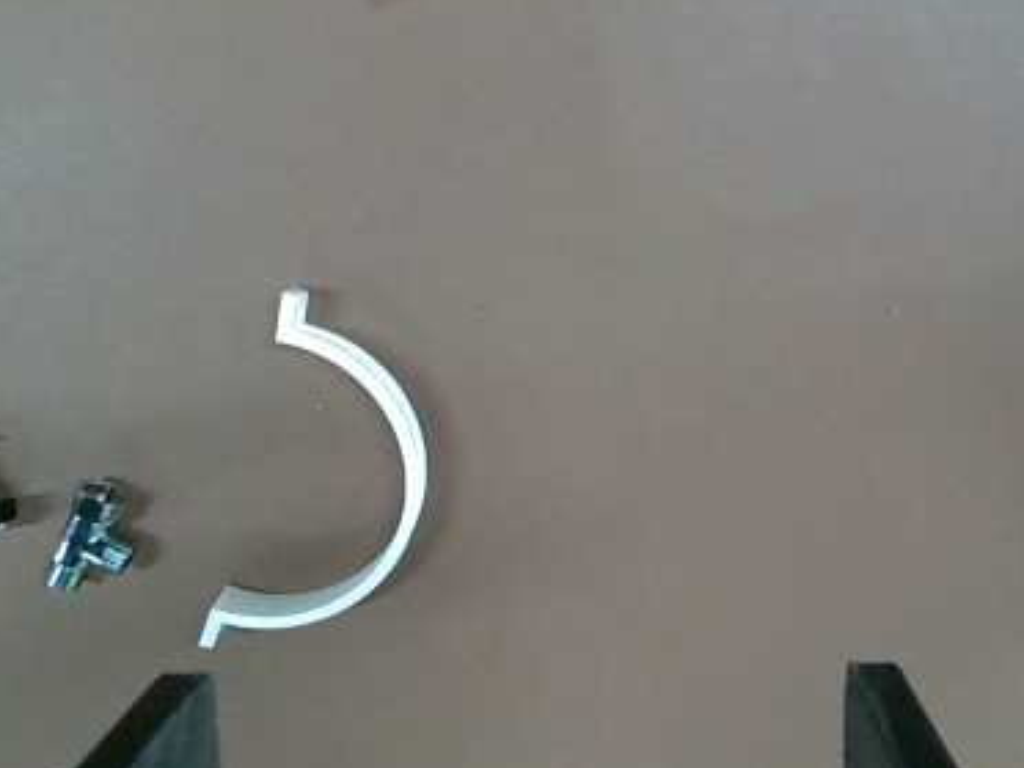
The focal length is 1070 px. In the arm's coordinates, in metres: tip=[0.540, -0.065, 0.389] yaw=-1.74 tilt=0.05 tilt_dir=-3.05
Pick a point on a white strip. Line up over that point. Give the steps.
White strip: pixel (249, 609)
Where the gripper would land: (574, 308)
Error right in the image ≈ -0.173 m
Error up in the image ≈ -0.154 m
Image right, in the arm's axes = (cos(yaw), sin(yaw)) = (cos(-1.74), sin(-1.74)) = (-0.168, -0.986)
Image up, in the arm's axes = (-sin(yaw), cos(yaw)) = (0.986, -0.168)
Move = error right · image right + error up · image up = -0.173 · (-0.168, -0.986) + (-0.154) · (0.986, -0.168) = (-0.123, 0.196) m
Goal = tip + move = (0.540, -0.065) + (-0.123, 0.196) = (0.417, 0.131) m
Length of the move = √((-0.123)² + 0.196²) = 0.231 m
Lined up before the move (within 0.02 m)? 0.231 ≥ 0.02, so no
